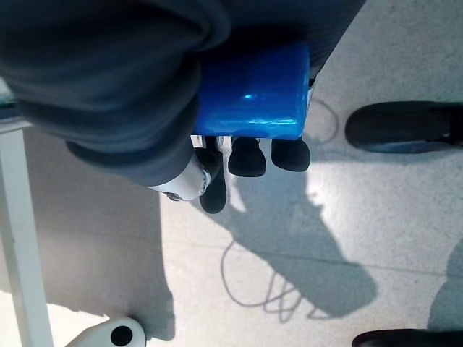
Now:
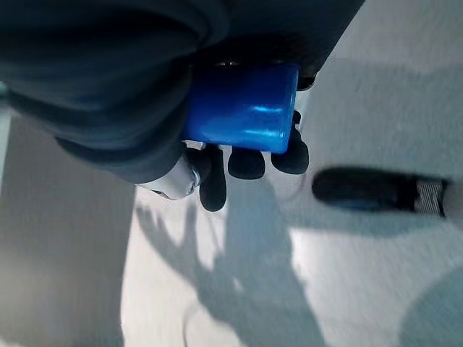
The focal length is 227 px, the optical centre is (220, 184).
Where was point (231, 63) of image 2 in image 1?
moved
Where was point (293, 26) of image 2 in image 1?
on the gripper
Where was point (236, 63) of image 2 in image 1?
moved
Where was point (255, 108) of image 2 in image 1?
moved
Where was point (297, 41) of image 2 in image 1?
on the gripper
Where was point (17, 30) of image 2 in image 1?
on the gripper
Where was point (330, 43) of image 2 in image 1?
on the gripper
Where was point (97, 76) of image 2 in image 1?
on the gripper
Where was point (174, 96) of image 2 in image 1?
on the gripper
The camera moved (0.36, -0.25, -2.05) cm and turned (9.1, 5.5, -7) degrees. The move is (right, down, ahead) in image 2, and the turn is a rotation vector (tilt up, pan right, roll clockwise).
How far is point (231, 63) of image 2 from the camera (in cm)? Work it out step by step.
In image 1: it moved, so can't triangulate
Depth by eye: about 9.7 cm
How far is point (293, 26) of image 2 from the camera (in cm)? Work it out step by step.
In image 1: it moves with the camera, so can't triangulate
Depth by eye: about 7.2 cm
